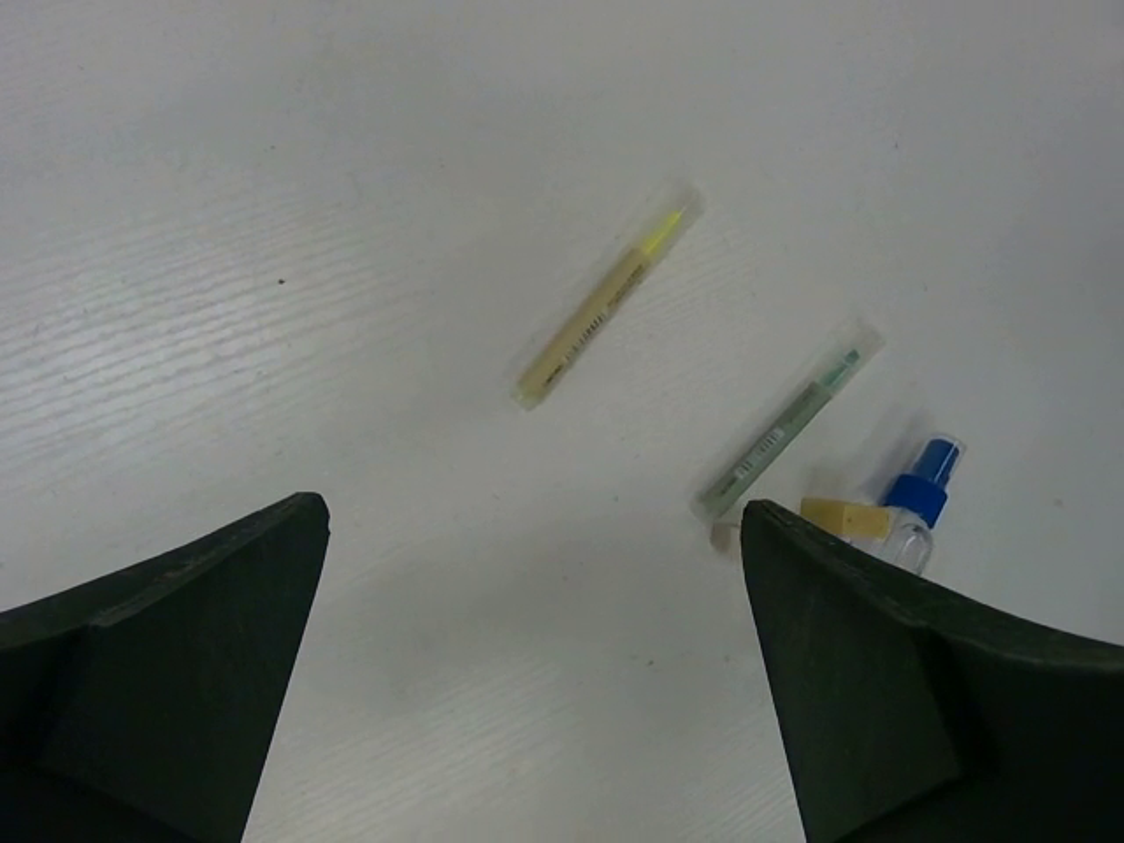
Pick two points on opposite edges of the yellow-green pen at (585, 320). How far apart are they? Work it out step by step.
True size ≈ 12.1 cm
Opposite edges: (519, 400), (695, 190)
Size in the image = sqrt((695 - 519)^2 + (400 - 190)^2) = 274 px
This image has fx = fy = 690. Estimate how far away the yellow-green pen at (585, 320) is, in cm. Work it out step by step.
Depth = focal length * true size / size in the image = 690 * 12.1 / 274 = 30.5 cm
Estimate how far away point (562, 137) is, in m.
0.29
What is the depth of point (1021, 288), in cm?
33.7
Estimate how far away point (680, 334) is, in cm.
29.8
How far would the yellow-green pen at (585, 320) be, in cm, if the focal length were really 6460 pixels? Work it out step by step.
Depth = focal length * true size / size in the image = 6460 * 12.1 / 274 = 285.3 cm
